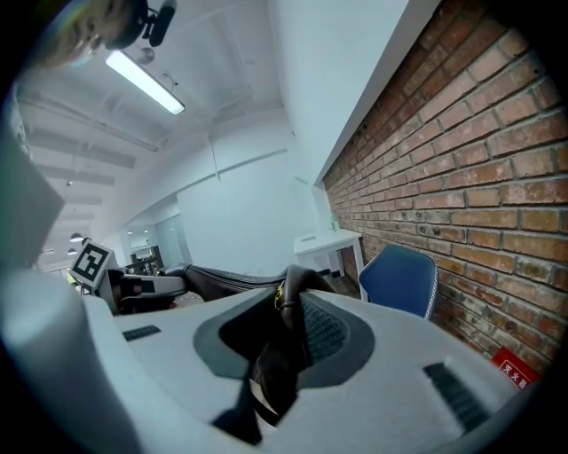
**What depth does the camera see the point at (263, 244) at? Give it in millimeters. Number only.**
2025

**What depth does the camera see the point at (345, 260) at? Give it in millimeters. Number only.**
1660

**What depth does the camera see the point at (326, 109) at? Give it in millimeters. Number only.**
663

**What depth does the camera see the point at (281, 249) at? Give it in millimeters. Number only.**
2000

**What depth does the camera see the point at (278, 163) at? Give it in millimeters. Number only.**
1973

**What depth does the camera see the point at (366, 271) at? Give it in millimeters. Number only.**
591

